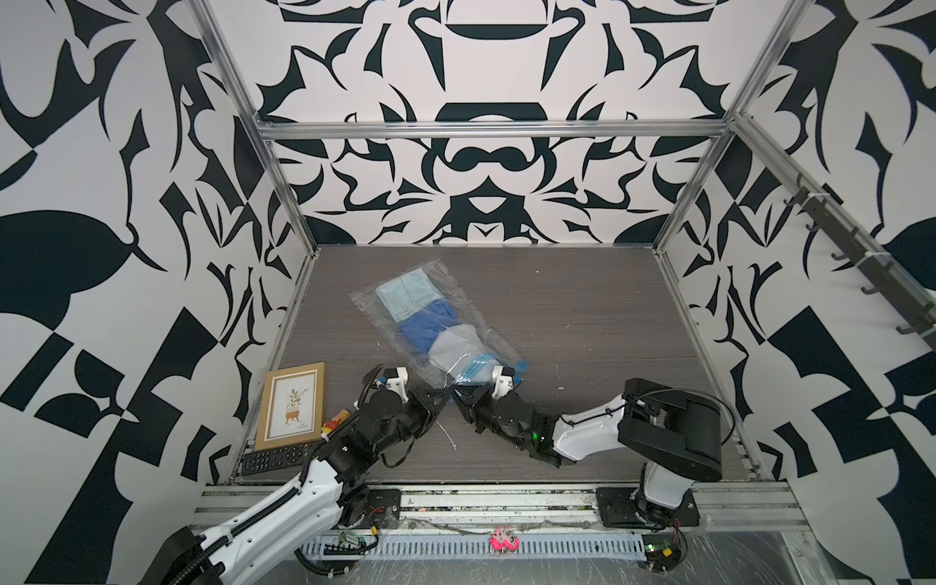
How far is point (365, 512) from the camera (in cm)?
74.2
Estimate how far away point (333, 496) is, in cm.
57.0
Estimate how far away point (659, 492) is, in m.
0.612
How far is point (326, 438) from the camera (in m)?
0.640
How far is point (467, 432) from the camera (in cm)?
85.8
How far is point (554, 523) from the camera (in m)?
0.739
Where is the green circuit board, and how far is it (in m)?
(663, 553), 0.717 m
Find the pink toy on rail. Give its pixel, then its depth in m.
(500, 539), 0.712 m
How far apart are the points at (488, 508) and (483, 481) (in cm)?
5.0
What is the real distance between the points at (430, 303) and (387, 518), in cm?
51.7
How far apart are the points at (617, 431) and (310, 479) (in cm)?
45.6
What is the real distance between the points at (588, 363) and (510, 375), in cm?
28.6
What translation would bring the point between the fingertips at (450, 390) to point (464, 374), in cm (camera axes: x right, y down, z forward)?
3.1, -3.3, 0.8
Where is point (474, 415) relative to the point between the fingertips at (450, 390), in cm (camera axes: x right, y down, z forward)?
5.2, 2.5, -8.8
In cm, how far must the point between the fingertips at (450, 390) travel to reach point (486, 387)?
10.9
